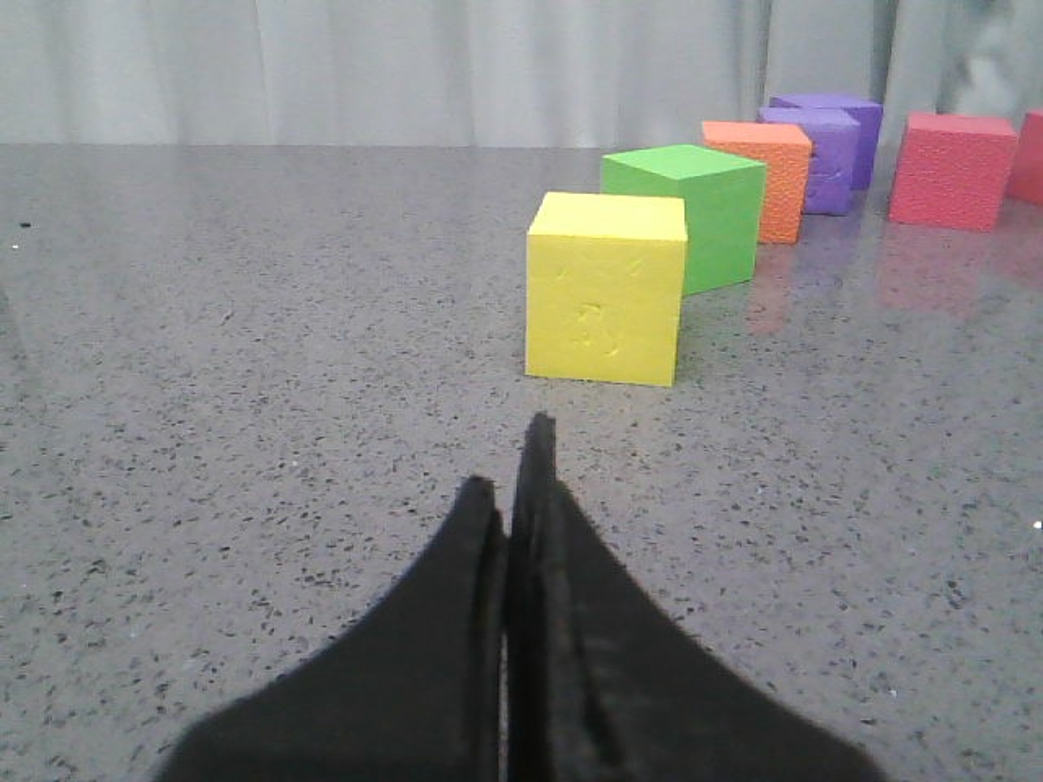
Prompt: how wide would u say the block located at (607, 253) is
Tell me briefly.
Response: The block located at (607, 253) is roughly 2.3 in across.

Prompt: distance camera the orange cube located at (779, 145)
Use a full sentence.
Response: The distance from the camera to the orange cube located at (779, 145) comes out to 18.1 in.

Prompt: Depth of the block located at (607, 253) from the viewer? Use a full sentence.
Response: In this image, the depth of the block located at (607, 253) is roughly 11.9 in.

